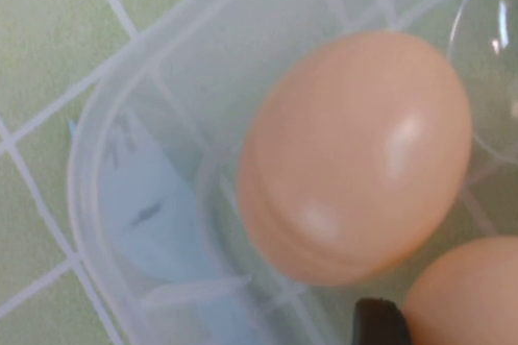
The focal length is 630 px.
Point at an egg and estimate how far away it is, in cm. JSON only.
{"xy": [354, 157], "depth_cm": 11.8}
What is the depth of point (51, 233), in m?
0.188
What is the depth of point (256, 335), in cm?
16.5
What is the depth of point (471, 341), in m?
0.106
